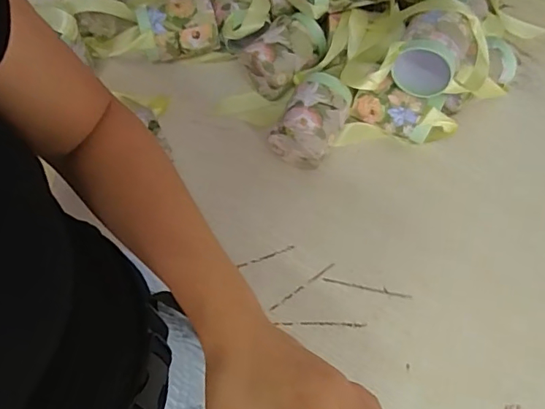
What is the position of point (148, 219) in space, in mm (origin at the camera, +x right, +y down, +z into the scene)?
(-81, 10, 322)

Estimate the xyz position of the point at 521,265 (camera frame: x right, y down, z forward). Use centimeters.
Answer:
(29.0, 7.1, 57.6)

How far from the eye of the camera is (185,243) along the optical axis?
31.9 cm

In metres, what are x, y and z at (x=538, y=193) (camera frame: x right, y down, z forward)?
(0.330, -0.014, 0.610)

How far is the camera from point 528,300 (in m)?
0.56

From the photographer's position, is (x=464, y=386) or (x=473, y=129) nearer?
(x=464, y=386)

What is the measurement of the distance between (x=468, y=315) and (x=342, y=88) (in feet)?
0.98

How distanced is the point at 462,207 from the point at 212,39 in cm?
37.8

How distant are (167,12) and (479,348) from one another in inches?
21.38

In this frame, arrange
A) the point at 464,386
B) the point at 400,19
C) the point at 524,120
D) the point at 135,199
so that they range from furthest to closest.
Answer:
the point at 524,120 → the point at 400,19 → the point at 464,386 → the point at 135,199

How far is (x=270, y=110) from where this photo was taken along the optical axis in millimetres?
662

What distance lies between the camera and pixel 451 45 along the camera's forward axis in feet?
1.73

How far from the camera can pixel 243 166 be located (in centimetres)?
62.2

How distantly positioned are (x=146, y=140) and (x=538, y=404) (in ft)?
1.58

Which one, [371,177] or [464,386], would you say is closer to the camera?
[464,386]

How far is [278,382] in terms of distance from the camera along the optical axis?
0.27 metres

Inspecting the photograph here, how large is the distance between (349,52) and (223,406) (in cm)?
48.2

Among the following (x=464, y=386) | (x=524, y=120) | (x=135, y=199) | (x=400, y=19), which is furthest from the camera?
(x=524, y=120)

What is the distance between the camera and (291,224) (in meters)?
0.59

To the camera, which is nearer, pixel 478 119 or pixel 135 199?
pixel 135 199

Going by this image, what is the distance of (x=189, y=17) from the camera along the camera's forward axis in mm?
614

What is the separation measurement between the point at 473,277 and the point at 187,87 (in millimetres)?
437

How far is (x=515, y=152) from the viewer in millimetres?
631
